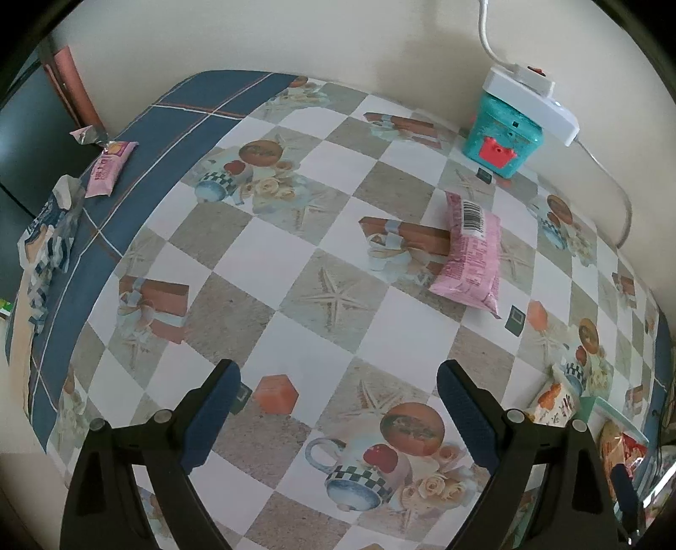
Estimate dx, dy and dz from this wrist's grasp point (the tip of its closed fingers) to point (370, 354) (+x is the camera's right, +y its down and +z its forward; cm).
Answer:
(2.4, 1.1, 5.1)

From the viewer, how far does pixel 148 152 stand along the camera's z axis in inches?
9.82

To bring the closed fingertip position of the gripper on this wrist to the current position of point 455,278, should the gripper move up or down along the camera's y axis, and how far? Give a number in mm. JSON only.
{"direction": "up", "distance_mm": 44}

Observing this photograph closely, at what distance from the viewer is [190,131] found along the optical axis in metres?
0.260

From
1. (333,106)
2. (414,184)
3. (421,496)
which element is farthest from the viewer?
(333,106)

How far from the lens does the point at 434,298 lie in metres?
0.197

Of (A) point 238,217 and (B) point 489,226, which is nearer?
(B) point 489,226

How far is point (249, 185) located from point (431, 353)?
0.220 meters

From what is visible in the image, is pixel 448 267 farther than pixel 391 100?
No

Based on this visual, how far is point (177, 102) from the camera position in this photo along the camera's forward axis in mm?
294

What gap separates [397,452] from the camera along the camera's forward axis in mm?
158

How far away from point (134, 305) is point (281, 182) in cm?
18.1

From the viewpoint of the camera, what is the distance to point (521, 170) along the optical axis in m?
0.260

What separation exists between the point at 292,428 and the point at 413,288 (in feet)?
0.454

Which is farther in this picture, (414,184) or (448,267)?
(414,184)

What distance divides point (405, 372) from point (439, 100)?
1.112 feet

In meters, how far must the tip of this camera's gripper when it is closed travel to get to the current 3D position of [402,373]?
0.072

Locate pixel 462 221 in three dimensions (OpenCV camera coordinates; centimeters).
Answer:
(9.9, -5.4, 18.2)

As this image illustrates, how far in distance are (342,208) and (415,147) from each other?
129 mm

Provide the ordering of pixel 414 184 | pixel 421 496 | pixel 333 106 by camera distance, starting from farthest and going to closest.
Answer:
1. pixel 333 106
2. pixel 414 184
3. pixel 421 496

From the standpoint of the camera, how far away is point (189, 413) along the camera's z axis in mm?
68

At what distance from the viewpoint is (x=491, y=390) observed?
0.173 meters

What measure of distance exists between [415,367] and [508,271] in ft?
0.434

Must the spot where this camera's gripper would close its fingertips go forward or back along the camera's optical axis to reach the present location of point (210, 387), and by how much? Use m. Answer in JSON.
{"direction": "back", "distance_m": 0.047}

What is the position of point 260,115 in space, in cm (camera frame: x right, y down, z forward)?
(-9.7, -22.3, 26.5)

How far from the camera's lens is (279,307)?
7.47 inches

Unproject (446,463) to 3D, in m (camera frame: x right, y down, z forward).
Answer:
(0.084, 0.133, 0.154)
